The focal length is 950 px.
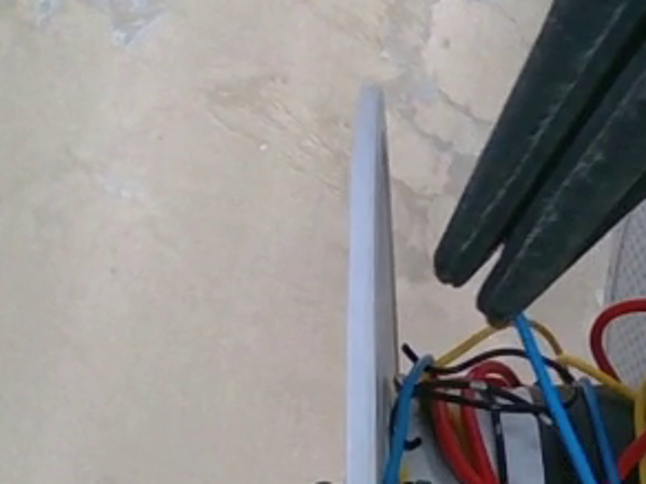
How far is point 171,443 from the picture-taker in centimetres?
37.6

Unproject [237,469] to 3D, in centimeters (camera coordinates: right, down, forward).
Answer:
(-3.3, 8.9, 37.1)

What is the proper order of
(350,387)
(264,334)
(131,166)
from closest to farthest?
(350,387), (264,334), (131,166)

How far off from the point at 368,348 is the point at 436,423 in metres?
0.049

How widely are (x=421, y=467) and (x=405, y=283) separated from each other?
243 millimetres

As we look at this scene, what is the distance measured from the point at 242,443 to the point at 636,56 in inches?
11.57

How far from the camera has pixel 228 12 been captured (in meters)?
0.444

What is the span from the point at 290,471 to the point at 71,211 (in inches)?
5.63

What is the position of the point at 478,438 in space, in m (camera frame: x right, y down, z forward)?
(0.026, 0.033, 0.154)

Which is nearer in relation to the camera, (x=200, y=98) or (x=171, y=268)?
(x=171, y=268)

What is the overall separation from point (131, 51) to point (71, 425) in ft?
0.544

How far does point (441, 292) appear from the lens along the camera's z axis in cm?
39.2

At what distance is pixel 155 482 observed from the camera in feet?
1.216

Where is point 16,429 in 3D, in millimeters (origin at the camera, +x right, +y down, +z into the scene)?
(-119, 74, 381)

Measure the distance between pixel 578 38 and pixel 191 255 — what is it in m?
0.308

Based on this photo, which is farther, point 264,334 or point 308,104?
point 308,104

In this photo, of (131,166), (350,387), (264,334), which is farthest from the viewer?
(131,166)

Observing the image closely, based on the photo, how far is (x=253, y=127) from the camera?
0.424 meters

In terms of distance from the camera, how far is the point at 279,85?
43.0 centimetres

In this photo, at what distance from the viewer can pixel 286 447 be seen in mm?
373

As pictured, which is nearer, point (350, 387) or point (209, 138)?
point (350, 387)

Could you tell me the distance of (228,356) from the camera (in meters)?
0.387

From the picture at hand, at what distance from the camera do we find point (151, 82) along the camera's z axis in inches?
17.05
